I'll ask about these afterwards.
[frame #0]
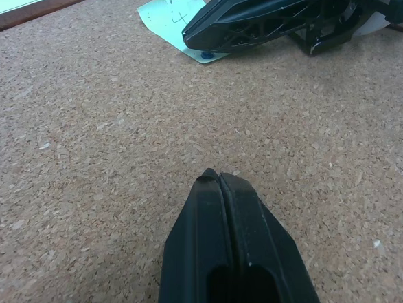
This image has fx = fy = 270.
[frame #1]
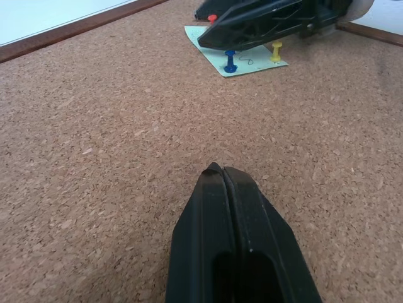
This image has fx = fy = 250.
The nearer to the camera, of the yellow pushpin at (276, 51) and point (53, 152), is point (53, 152).
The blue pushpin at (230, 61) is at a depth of 16.1 cm.
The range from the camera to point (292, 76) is 16.5 cm.
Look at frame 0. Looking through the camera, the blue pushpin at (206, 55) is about 16.6 cm away.
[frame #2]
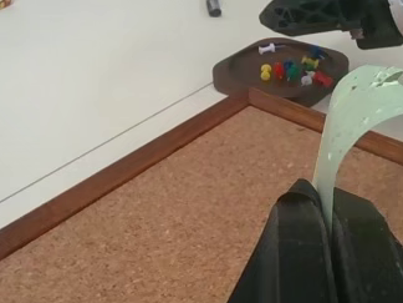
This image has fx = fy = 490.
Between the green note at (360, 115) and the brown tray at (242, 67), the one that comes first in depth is the green note.
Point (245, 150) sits 28.8 cm from the camera.
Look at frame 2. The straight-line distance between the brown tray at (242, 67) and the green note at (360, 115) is 30.1 cm.
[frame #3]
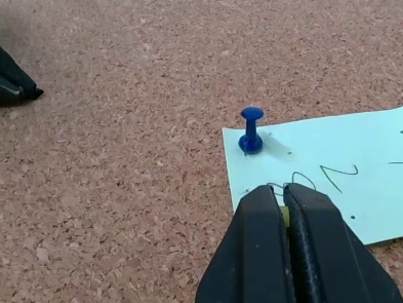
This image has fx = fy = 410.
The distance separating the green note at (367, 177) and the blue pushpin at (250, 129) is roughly 3.7 cm.
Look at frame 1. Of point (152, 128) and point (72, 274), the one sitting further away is point (152, 128).
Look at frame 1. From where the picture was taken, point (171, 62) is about 17.0 cm away.
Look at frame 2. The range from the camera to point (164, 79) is 40.8 cm.
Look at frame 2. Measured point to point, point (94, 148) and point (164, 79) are 10.3 cm apart.
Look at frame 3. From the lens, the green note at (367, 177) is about 11.3 cm away.
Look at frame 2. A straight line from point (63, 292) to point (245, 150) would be 12.6 cm long.
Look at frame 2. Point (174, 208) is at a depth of 25.1 cm.
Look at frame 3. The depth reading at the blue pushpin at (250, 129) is 12.3 cm.
